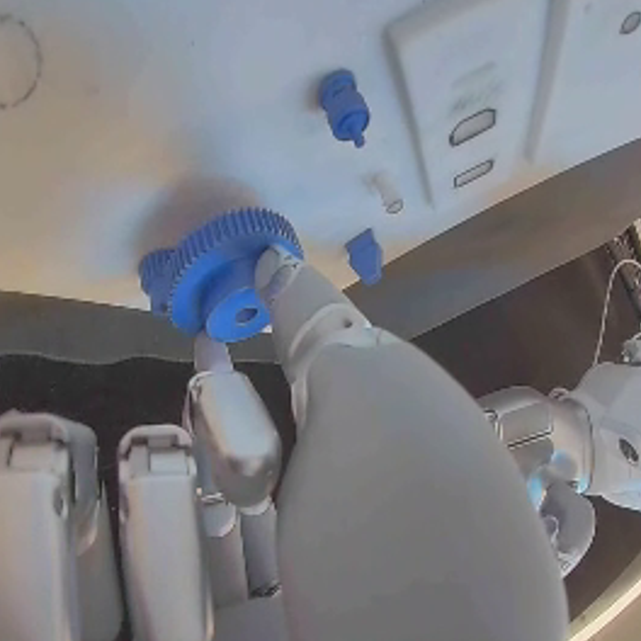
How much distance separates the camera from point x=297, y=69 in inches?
about 3.8 in
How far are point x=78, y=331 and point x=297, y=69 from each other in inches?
about 6.7 in
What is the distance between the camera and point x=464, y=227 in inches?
about 10.0 in
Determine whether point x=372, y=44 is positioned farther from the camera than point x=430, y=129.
no
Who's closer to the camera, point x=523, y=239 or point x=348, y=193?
point x=348, y=193
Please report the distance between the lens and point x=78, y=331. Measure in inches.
about 6.6 in
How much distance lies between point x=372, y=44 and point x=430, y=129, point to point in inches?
about 1.8 in
